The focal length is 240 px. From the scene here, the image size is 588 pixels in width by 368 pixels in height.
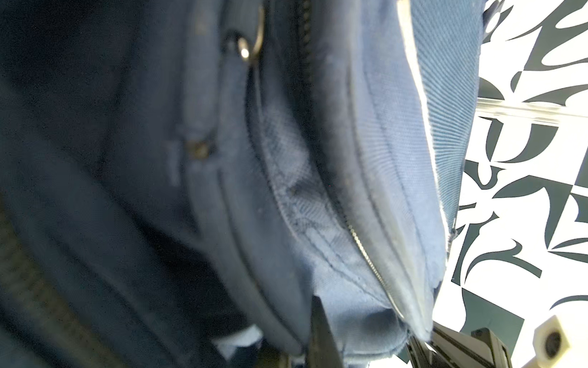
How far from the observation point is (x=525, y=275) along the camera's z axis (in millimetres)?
616

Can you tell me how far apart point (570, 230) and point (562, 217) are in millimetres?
31

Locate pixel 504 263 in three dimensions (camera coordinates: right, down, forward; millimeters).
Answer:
(551, 194, 640)

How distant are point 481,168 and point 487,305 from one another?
34.5 centimetres

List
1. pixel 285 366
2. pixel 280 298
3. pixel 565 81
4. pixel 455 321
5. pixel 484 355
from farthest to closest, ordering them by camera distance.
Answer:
pixel 455 321, pixel 565 81, pixel 484 355, pixel 280 298, pixel 285 366

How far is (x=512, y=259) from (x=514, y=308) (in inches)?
4.39

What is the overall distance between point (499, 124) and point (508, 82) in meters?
0.132

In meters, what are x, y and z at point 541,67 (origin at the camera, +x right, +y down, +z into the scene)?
(0.530, -0.234, 0.512)

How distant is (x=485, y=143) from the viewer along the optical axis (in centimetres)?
69.7

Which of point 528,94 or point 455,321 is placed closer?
point 528,94

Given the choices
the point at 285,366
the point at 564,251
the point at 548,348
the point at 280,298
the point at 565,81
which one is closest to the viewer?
the point at 285,366

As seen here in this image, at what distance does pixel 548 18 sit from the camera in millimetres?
405

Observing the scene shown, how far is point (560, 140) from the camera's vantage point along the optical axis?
0.612 metres

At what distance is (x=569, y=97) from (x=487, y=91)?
0.157m

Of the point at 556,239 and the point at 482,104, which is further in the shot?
the point at 482,104

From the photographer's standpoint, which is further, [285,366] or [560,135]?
[560,135]

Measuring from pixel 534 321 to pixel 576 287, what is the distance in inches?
4.53

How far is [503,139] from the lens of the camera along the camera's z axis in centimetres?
67.5

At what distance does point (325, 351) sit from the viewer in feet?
0.221

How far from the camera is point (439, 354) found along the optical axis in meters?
0.211

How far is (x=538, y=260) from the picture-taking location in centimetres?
60.6

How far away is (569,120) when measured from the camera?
0.607 meters

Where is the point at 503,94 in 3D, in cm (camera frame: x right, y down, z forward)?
(56.0, -22.5, 64.1)
